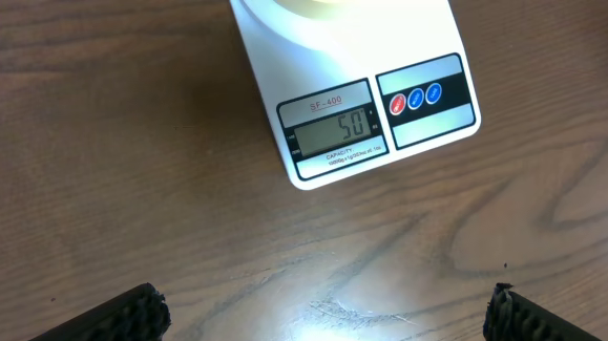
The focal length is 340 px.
Is the scale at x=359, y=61 inside 0.1 m of the manipulator's finger tips?
Options: Yes | No

No

Relative to the gripper, how far over to the left or right is the display? Roughly is fine.

right by 0.01 m

